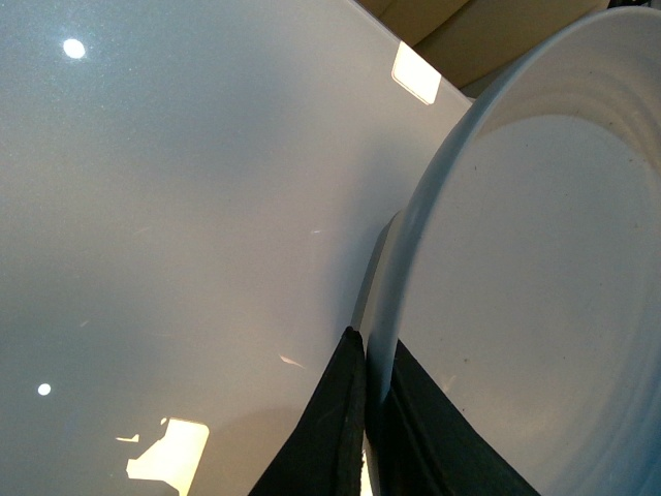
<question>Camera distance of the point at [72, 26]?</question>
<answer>35.5 cm.</answer>
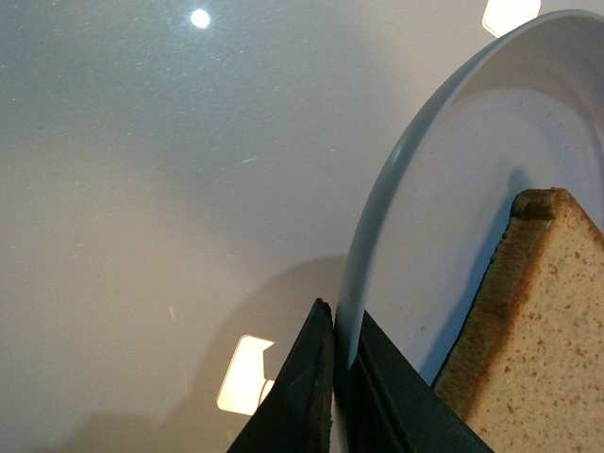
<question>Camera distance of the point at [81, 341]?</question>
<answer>24.1 cm.</answer>
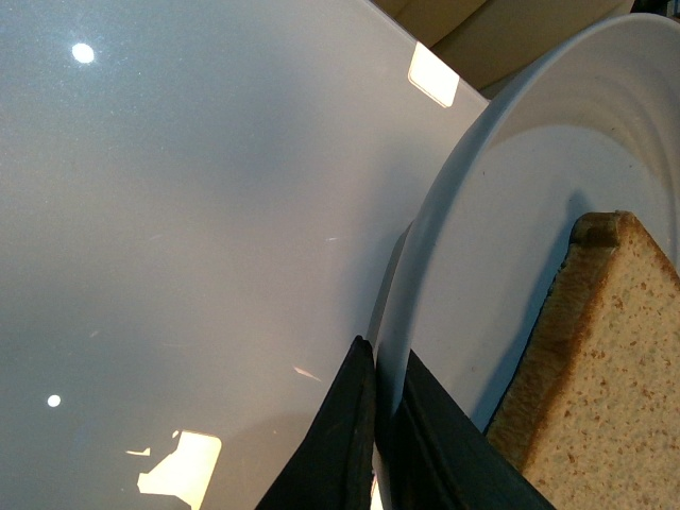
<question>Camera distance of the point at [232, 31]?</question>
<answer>42.8 cm.</answer>
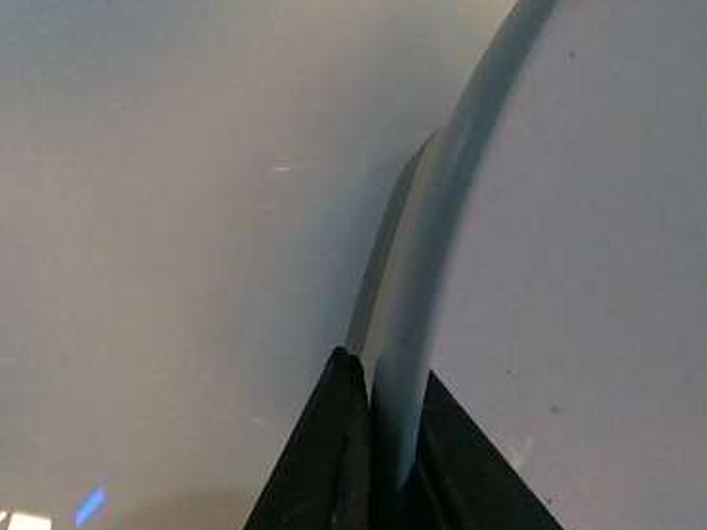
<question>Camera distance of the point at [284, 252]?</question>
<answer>47.2 cm.</answer>
